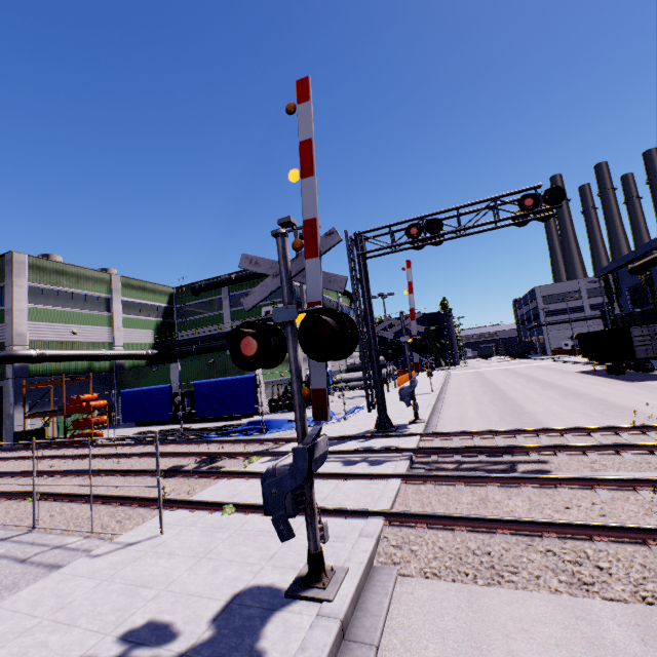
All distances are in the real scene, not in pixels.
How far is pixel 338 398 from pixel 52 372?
2449 cm

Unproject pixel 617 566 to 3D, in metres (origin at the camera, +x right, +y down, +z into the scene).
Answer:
(3.93, 3.24, 4.47)

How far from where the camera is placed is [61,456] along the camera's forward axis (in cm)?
1622

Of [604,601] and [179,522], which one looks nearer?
[604,601]

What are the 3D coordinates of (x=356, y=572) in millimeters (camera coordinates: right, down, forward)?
(405, 3496, 4711)

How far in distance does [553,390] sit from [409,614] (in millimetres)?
21912

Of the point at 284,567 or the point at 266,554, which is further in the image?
the point at 266,554

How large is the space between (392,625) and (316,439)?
7.81 feet

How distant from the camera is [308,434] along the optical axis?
468 cm

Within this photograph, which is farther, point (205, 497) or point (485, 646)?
point (205, 497)

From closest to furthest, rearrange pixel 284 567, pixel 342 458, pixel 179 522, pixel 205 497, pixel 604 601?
1. pixel 604 601
2. pixel 284 567
3. pixel 179 522
4. pixel 205 497
5. pixel 342 458

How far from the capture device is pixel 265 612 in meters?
4.17

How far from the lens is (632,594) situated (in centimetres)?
405

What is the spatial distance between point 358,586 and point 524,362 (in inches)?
2406

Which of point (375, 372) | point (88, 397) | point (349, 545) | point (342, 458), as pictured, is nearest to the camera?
point (349, 545)

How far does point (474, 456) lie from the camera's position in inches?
382

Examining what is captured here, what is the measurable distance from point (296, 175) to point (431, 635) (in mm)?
6354

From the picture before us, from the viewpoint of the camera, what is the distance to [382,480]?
8.23 meters

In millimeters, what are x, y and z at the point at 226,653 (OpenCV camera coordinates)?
(-1124, 3576, 3615)

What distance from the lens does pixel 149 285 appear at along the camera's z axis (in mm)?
37656

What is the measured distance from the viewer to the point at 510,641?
3650 millimetres

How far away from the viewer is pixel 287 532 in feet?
14.4

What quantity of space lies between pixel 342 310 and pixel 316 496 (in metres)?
43.1
